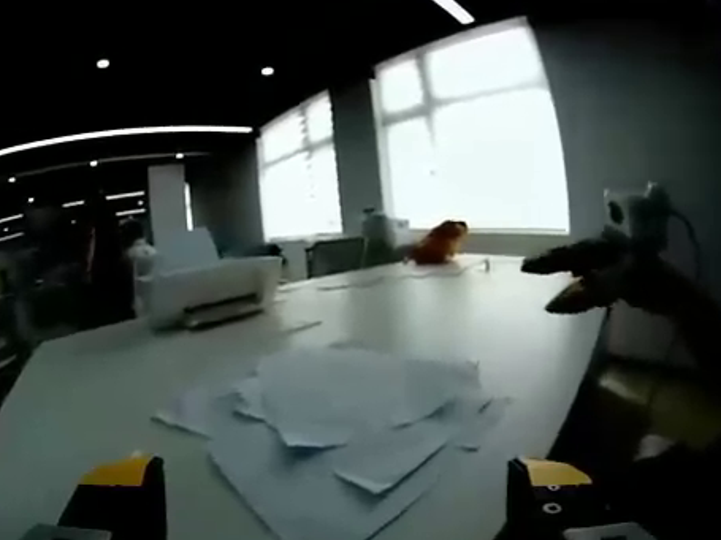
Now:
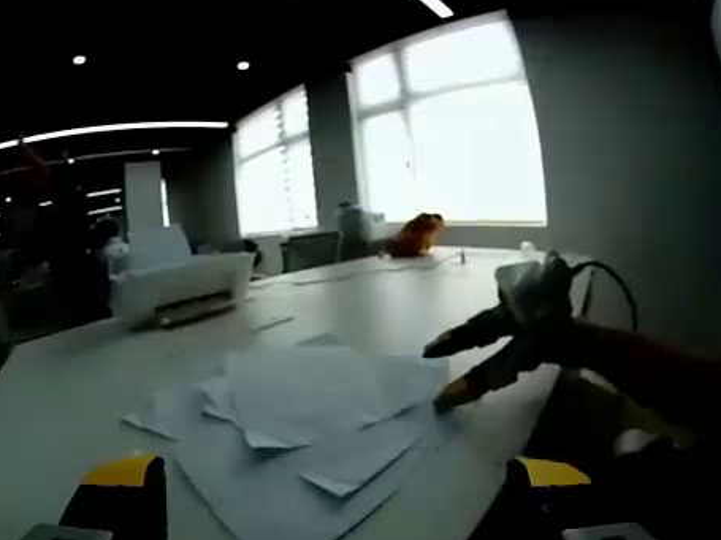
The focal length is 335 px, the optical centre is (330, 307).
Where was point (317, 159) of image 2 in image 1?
[341, 165]
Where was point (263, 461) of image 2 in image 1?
[299, 459]
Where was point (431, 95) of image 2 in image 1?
[455, 102]
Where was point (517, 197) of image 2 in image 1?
[540, 204]
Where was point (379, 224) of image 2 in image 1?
[403, 230]
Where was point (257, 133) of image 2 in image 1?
[281, 139]
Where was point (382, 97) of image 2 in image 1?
[406, 103]
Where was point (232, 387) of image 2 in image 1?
[264, 387]
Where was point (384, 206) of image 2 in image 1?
[408, 213]
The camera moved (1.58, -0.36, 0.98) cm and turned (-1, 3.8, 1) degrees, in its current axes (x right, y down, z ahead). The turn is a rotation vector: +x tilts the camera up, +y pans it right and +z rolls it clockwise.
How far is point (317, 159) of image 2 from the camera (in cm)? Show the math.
Match in image 1: (341, 165)
Lens distortion: too large to triangulate
Depth by eye ≈ 331.7 cm
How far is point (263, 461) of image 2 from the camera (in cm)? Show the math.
Match in image 1: (299, 459)
Lens distortion: too large to triangulate
Depth by eye ≈ 28.6 cm
